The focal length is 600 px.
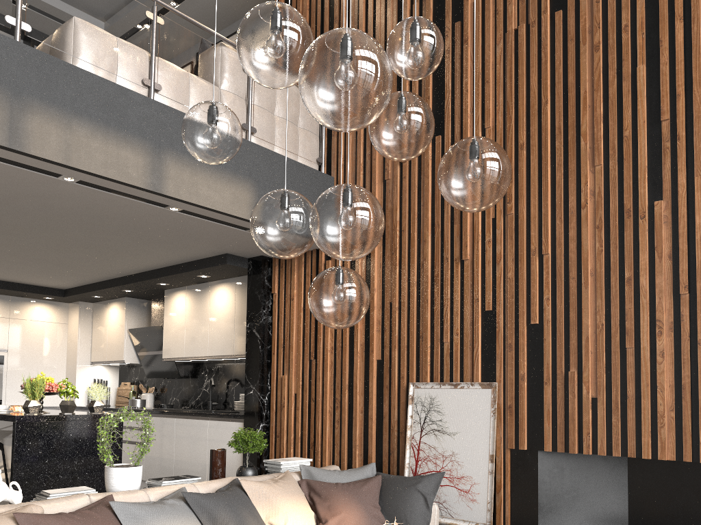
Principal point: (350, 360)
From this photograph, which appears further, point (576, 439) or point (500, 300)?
point (500, 300)

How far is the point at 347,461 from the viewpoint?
4.98m

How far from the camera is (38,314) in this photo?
786 centimetres

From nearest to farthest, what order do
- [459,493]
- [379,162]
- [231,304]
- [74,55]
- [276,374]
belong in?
1. [74,55]
2. [459,493]
3. [379,162]
4. [276,374]
5. [231,304]

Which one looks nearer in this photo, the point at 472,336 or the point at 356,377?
the point at 472,336

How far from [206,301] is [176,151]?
260 cm

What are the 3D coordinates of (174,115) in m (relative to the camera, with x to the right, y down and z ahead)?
(-1.17, -1.64, 4.00)

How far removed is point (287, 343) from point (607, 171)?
299cm

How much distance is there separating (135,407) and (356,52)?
20.8 feet

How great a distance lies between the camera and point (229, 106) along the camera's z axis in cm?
446

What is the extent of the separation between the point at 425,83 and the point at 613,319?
7.77 ft

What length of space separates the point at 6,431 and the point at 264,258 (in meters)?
2.86

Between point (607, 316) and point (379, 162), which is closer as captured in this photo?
point (607, 316)

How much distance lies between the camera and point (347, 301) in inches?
86.3

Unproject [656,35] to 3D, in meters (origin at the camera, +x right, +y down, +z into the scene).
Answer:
(1.84, -1.96, 3.61)

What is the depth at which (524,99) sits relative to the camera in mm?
4106

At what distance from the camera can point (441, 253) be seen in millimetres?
4500

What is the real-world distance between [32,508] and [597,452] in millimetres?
3133

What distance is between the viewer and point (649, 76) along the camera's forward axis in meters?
3.61

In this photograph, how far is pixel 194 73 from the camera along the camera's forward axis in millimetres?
4222

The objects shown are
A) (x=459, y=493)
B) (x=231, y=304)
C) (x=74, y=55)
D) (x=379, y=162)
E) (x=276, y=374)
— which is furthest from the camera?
(x=231, y=304)

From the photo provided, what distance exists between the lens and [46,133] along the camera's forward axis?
3.36m

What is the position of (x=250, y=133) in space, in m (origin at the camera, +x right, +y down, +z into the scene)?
(-0.77, -1.74, 4.59)
